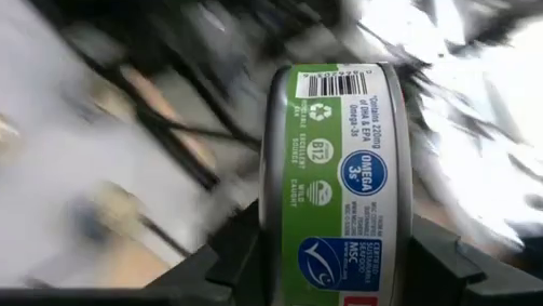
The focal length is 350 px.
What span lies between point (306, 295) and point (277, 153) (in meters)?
0.033

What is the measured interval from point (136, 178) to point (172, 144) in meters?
0.182

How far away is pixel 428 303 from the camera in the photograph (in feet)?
0.220

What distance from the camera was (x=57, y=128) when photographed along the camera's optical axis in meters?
0.582

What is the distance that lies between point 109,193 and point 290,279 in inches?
21.00

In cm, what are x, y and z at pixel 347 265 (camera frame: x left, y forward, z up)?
(-1.6, 7.5, -2.4)

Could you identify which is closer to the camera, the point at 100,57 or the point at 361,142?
the point at 361,142

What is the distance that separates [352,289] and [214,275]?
0.110 feet

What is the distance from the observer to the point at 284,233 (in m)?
0.077

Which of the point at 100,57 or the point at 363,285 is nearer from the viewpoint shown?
the point at 363,285

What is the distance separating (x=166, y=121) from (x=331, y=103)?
0.802 meters

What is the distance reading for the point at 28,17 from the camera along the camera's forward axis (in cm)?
65.0

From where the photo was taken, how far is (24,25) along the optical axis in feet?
2.060

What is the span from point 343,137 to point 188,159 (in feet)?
2.754

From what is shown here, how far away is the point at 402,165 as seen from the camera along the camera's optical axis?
2.98 inches

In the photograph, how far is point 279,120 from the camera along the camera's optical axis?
0.083m

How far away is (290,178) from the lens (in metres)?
0.077

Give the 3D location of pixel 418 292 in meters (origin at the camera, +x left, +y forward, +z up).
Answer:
(-0.031, 0.071, -0.029)

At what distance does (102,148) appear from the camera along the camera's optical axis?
647 millimetres

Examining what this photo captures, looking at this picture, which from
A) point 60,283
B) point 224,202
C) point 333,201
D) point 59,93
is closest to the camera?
point 333,201

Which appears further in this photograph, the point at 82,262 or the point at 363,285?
the point at 82,262

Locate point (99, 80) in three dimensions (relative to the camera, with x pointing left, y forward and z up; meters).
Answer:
(0.328, 0.682, 0.138)

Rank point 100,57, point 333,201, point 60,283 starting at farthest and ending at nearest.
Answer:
point 100,57
point 60,283
point 333,201
